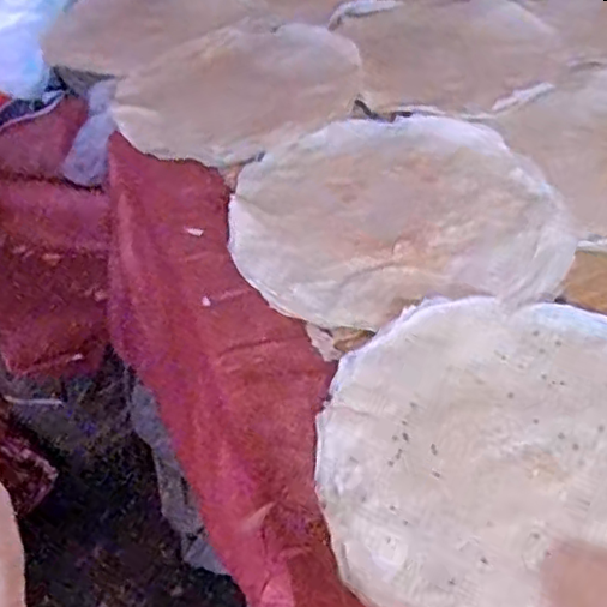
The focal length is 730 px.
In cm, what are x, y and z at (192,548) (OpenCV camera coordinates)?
(-20.6, 45.6, 135.5)

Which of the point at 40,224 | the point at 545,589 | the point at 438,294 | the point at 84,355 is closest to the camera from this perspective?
the point at 545,589

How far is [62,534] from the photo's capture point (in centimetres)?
139.3

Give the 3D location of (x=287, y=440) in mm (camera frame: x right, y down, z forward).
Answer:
(-14, 114, 606)

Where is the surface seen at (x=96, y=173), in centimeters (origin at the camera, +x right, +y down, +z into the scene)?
(-30.4, -19.1, 106.1)

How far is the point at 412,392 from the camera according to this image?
631mm

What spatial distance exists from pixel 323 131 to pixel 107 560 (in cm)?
92.6

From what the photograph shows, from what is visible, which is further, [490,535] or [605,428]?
[605,428]

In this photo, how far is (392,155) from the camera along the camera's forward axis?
89.7 cm

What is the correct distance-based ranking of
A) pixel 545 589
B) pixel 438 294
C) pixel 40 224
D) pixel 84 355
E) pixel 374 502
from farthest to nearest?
pixel 40 224 → pixel 84 355 → pixel 438 294 → pixel 374 502 → pixel 545 589

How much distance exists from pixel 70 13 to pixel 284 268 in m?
0.95

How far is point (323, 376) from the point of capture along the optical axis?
2.154ft

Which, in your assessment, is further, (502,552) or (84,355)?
(84,355)

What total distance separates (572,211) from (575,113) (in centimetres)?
19.3

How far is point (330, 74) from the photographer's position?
1035 mm

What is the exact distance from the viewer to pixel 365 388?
2.068 feet

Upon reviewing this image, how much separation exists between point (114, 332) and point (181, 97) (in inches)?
16.78

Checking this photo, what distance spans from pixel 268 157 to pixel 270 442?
0.42 meters

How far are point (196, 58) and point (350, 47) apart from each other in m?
0.25

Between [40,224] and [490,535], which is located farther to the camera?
[40,224]

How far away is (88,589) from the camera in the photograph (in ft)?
4.46

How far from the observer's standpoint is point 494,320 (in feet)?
2.27

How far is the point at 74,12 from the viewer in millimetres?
1415
